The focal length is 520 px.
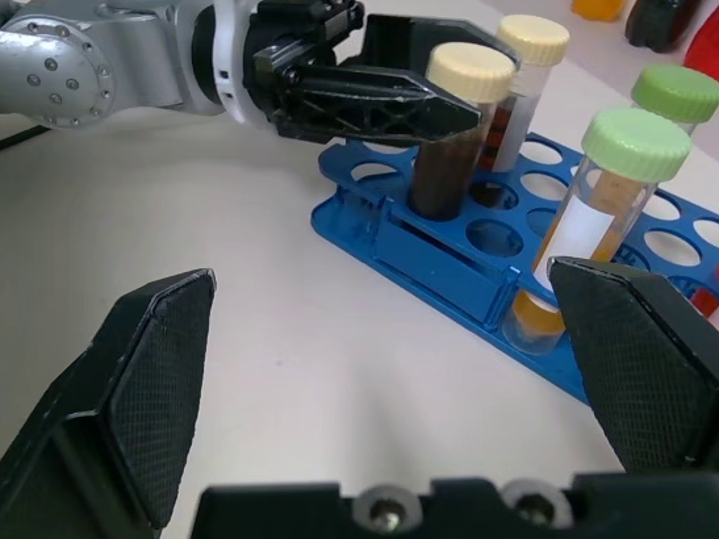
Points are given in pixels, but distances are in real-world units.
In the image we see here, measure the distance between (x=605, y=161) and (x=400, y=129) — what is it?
2.92 inches

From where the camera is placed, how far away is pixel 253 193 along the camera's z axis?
0.318 m

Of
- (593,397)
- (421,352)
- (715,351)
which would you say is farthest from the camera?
(421,352)

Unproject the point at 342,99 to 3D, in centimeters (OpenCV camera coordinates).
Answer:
(-0.6, -6.5, 19.8)

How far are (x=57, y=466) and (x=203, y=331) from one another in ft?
0.134

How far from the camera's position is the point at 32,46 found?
0.748 feet

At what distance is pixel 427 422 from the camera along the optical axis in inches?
8.74

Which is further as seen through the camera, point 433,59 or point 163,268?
point 163,268

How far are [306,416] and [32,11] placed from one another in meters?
0.223

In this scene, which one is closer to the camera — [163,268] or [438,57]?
[438,57]

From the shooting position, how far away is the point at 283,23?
0.214m

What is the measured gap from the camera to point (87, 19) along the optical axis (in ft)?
0.760

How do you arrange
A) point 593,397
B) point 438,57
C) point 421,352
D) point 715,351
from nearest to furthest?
point 715,351 < point 593,397 < point 438,57 < point 421,352

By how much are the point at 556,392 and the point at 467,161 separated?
0.115 m

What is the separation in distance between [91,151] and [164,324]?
0.296m

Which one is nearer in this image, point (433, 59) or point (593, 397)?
point (593, 397)

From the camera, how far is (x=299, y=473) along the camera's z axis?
0.196 m

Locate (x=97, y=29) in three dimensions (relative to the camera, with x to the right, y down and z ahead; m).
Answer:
(-0.119, -0.109, 0.232)

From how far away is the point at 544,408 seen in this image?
237mm

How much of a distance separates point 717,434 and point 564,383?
7.31 inches

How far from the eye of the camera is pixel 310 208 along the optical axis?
31.6 cm

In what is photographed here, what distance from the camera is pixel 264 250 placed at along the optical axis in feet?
0.933

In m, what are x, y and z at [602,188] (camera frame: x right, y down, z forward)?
(0.088, -0.029, 0.191)
